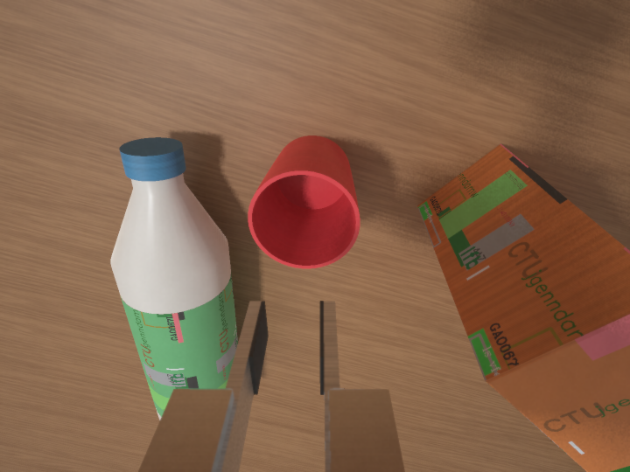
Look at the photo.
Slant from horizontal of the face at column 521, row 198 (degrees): 90
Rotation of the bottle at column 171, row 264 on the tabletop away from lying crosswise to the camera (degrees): 87
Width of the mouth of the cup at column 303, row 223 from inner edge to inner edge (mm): 49
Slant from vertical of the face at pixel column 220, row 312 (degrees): 23
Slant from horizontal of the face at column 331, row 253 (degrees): 88
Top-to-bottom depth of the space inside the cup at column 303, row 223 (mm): 56
